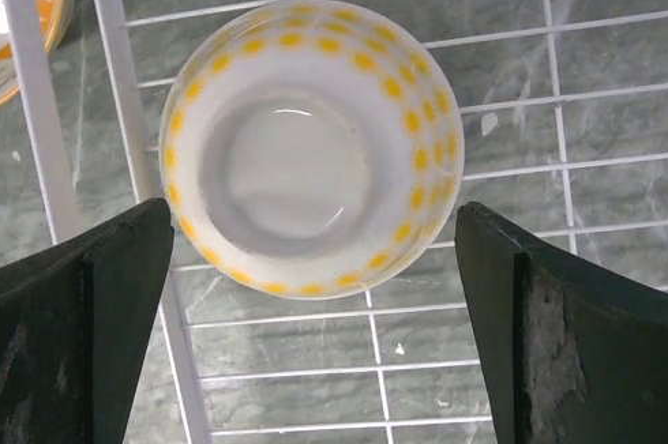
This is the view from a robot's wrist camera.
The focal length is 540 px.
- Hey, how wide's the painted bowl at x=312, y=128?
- Around 10.2 cm.
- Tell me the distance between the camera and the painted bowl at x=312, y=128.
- Around 16.2 cm.
